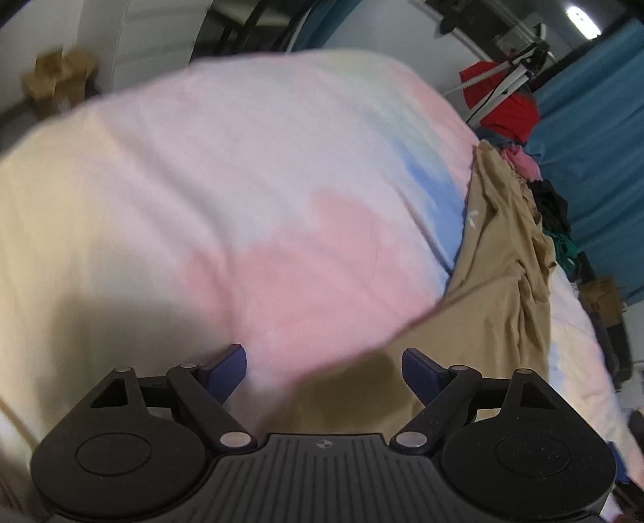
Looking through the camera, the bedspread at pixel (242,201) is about 18 cm away.
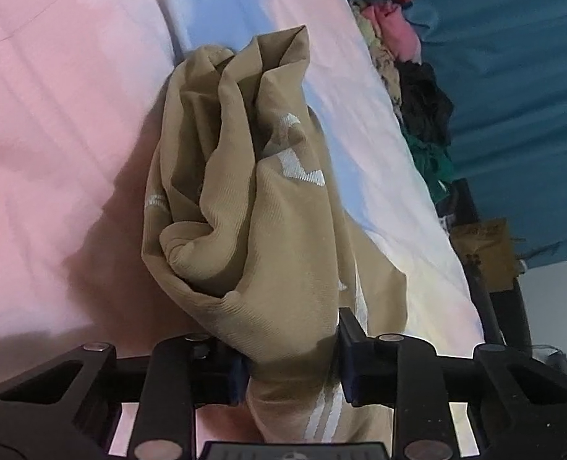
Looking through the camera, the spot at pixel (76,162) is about 16 cm away.
